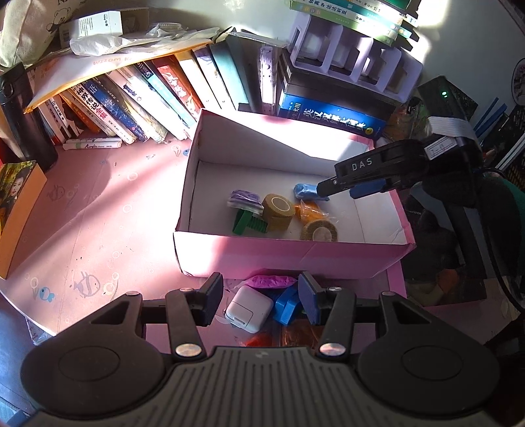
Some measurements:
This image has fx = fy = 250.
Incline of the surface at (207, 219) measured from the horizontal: 2 deg
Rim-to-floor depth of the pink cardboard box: 100 mm
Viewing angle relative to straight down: 37 deg
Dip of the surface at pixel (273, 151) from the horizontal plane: 89 deg
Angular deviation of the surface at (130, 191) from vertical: 90 deg
